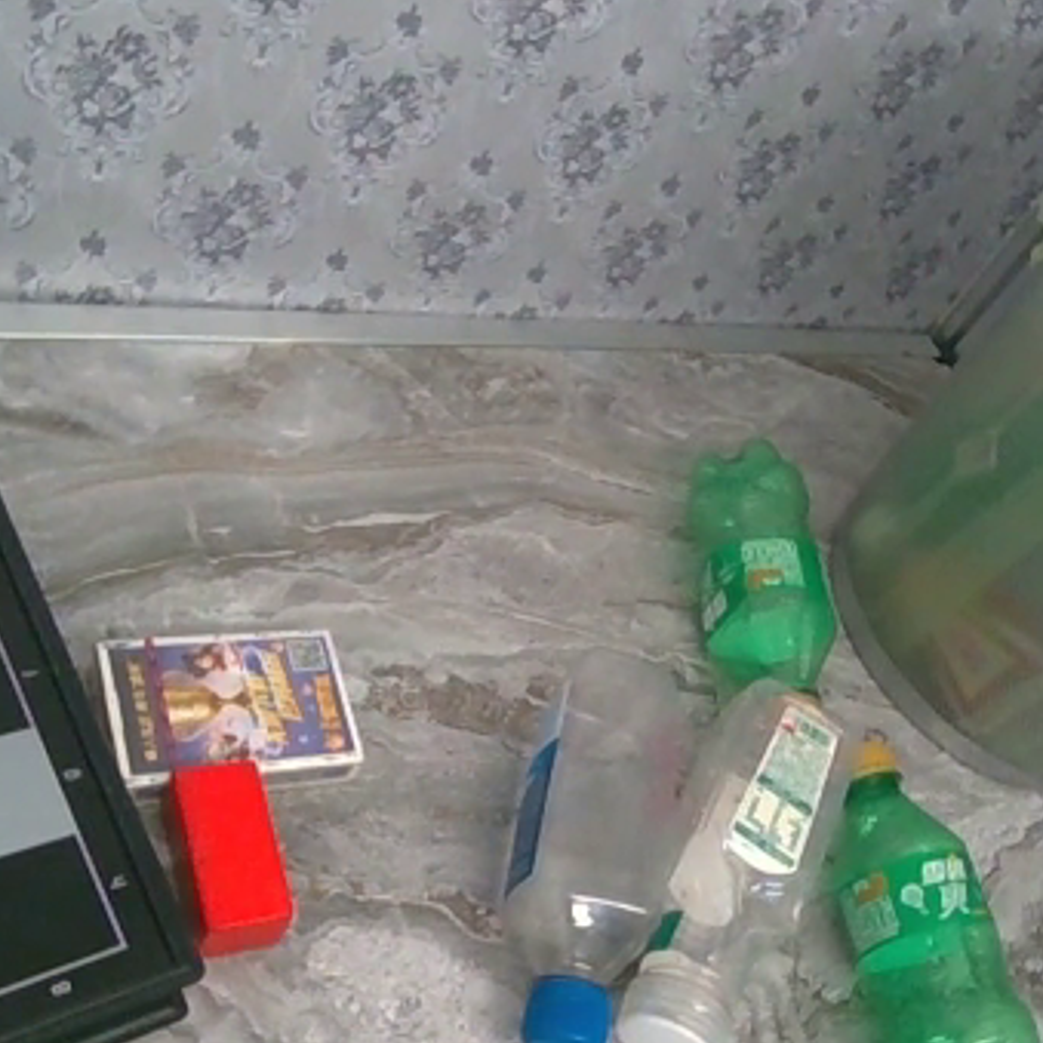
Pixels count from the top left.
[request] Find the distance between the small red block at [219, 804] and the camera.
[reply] Depth: 41.2 cm.
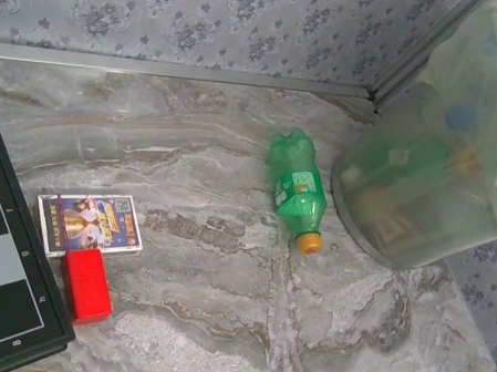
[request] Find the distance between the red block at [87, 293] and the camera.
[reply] Depth: 36.7 cm.
